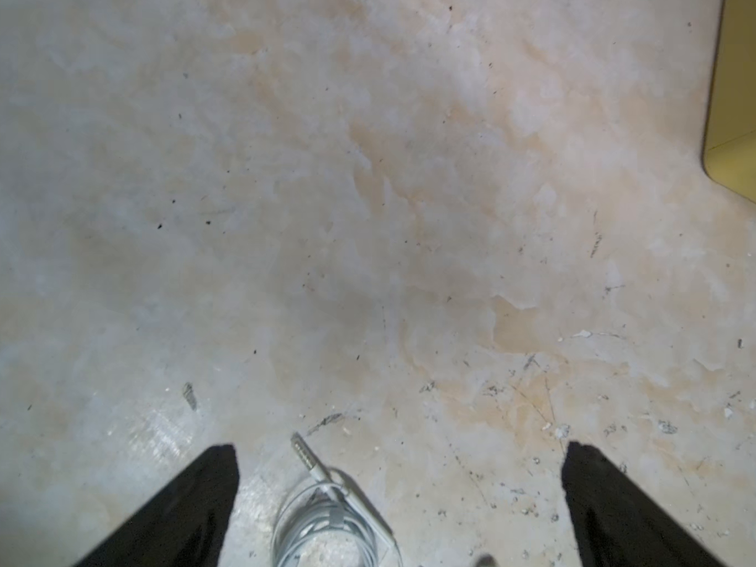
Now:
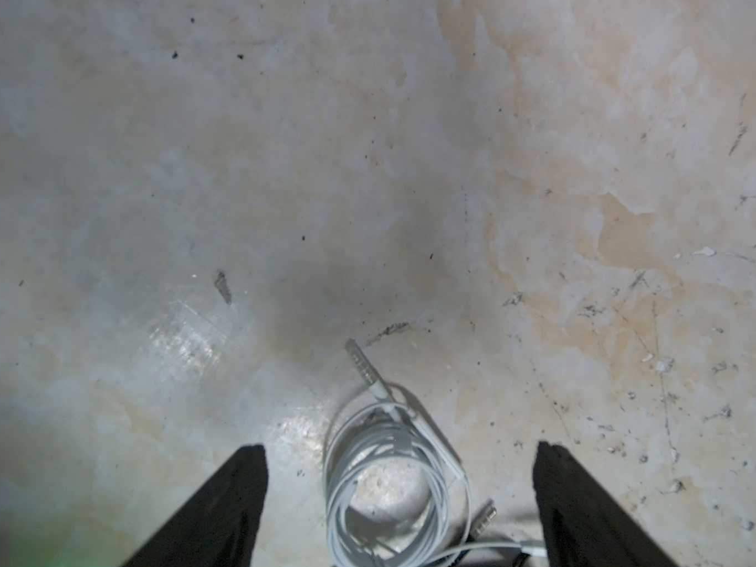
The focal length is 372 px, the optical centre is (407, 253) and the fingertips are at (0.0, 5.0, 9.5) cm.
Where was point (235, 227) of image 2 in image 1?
[201, 348]
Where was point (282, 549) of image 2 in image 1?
out of view
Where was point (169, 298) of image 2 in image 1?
[147, 409]
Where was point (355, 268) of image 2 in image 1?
[297, 372]
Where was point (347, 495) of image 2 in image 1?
out of view
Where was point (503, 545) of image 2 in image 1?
out of view
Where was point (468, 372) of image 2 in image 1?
[394, 451]
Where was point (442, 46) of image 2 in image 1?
[359, 201]
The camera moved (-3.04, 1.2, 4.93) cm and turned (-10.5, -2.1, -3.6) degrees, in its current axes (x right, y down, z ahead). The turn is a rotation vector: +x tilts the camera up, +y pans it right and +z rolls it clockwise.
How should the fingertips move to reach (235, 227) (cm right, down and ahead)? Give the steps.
Same point in image 1: (201, 348)
Lens distortion: small, but non-square pixels can throw off triangulation
Depth ≈ 13.5 cm
Right of the camera = (x - centre x) · depth / focal length = (235 - 407) · 13.5 / 372 = -6.2 cm
Down from the camera = (y - centre y) · depth / focal length = (227 - 253) · 13.5 / 372 = -0.9 cm
From the fingertips = (right, down, depth) - fingertips = (-6.2, -0.9, 13.5) - (0.0, 5.0, 9.5) = (-6.2, -5.9, 4.0) cm
Between the fingers? no
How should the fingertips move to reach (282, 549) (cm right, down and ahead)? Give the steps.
Same point in image 1: out of view, so can't triangulate
Depth ≈ 14.2 cm
Right of the camera ≈ -4.8 cm
Down from the camera ≈ 10.6 cm
From the fingertips = (right, down, depth) - fingertips = (-4.8, 10.6, 14.2) - (0.0, 5.0, 9.5) = (-4.8, 5.6, 4.7) cm
Between the fingers? no
